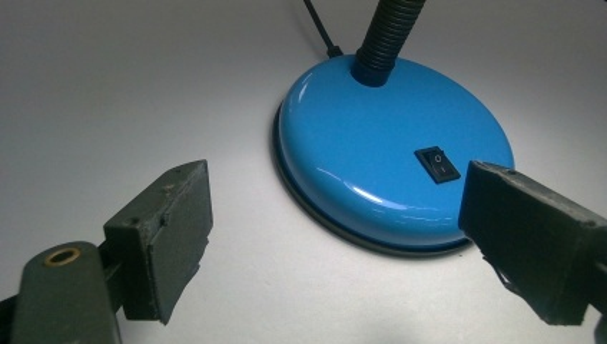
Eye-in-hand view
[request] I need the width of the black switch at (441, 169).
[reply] 1.9 centimeters
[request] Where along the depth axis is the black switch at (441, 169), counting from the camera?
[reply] 15.4 centimeters
